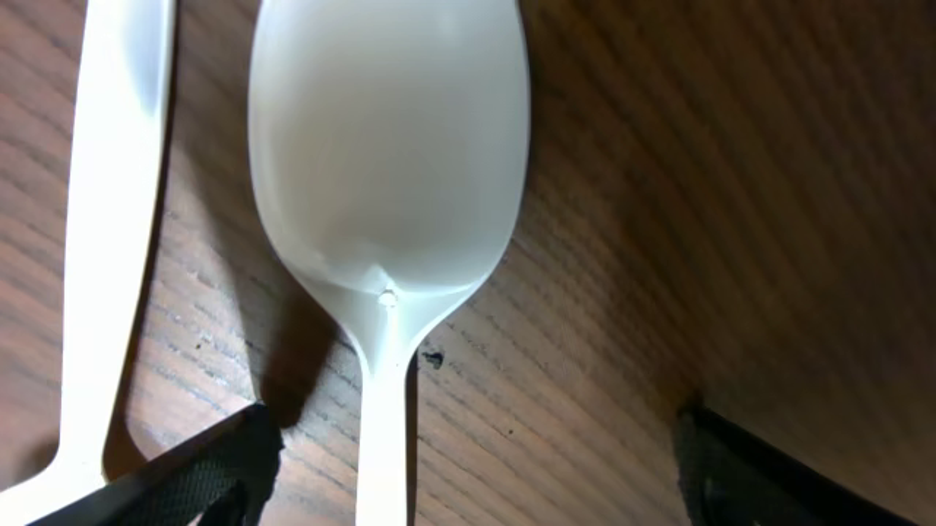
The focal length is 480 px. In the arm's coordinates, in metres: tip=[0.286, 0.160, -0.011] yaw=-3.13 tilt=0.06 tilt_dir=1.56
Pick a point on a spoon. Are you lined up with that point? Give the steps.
Spoon: at (391, 79)
Spot straight below the gripper: (467, 425)
Offset right in the picture ≈ -0.010 m
Offset up in the picture ≈ 0.066 m
Picture right, in the arm's axes = (cos(yaw), sin(yaw)) = (cos(-3.13), sin(-3.13)) = (-1.000, -0.012)
Picture up, in the arm's axes = (-sin(yaw), cos(yaw)) = (0.012, -1.000)
Move = offset right · picture right + offset up · picture up = -0.010 · (-1.000, -0.012) + 0.066 · (0.012, -1.000) = (0.011, -0.066) m
Goal = tip + move = (0.286, 0.160) + (0.011, -0.066) = (0.297, 0.094) m
Distance to move = √(0.011² + (-0.066)²) = 0.067 m
Lined up (within 0.02 m)? 0.067 ≥ 0.02, so no
